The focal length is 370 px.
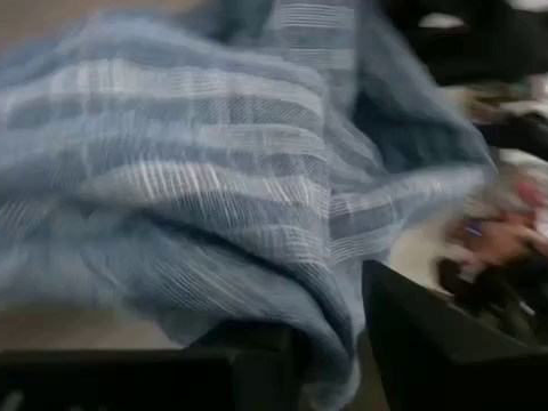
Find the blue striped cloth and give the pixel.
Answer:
(327,331)

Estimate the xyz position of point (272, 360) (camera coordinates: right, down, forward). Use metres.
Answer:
(0.000, 0.023, 0.054)

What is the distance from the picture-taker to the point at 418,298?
0.076 meters

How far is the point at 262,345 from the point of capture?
0.193 feet

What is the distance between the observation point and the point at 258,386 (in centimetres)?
4.4

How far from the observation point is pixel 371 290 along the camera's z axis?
0.302 feet

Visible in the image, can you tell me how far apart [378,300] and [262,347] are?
1.52 inches

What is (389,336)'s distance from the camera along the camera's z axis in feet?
0.262

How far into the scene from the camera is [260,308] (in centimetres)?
7.2

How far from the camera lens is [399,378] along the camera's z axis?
0.075 m

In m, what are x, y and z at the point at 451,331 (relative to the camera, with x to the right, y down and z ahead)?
(0.031, 0.022, 0.062)

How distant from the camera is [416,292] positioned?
0.079 meters
